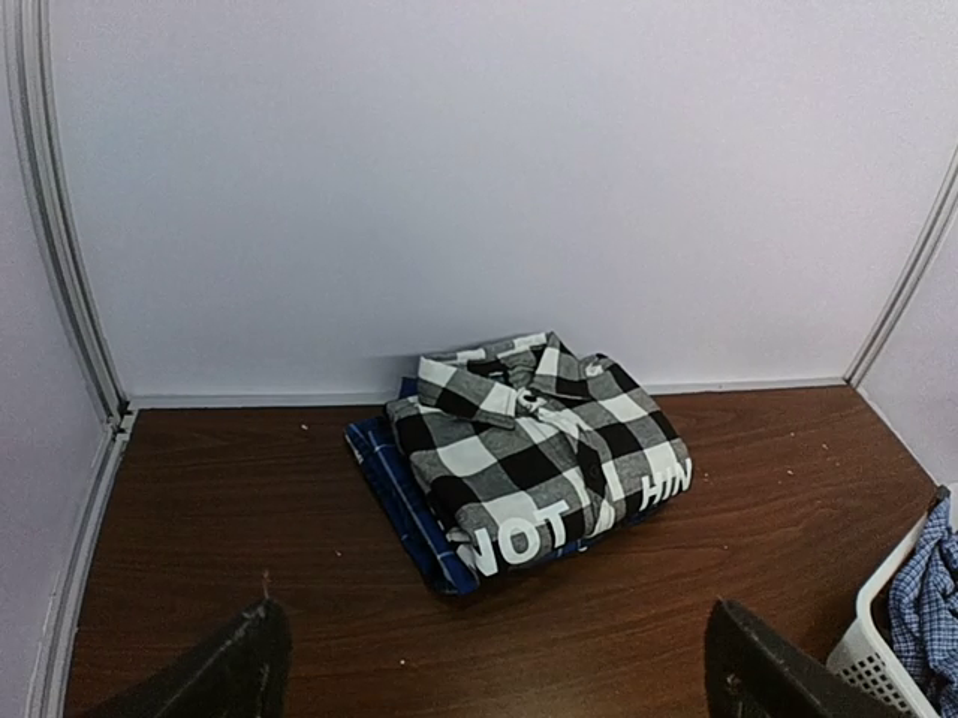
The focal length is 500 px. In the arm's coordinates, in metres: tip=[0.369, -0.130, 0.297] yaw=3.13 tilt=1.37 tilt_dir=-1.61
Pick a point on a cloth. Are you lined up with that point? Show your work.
Cloth: at (533, 445)
Spot straight below the gripper: below the image
Gap right in the image ≈ 0.061 m
Gap up in the image ≈ 0.265 m
Image right, in the arm's axes = (cos(yaw), sin(yaw)) = (cos(3.13), sin(3.13)) = (-1.000, 0.012)
Image up, in the arm's axes = (-sin(yaw), cos(yaw)) = (-0.012, -1.000)
Move = gap right × image right + gap up × image up = 0.061 × (-1.000, 0.012) + 0.265 × (-0.012, -1.000) = (-0.064, -0.264) m
New position = tip + move = (0.369, -0.130) + (-0.064, -0.264) = (0.305, -0.394) m
Distance to move = √((-0.064)² + (-0.264)²) = 0.272 m
Lined up (within 0.02 m)? 0.272 ≥ 0.02, so no
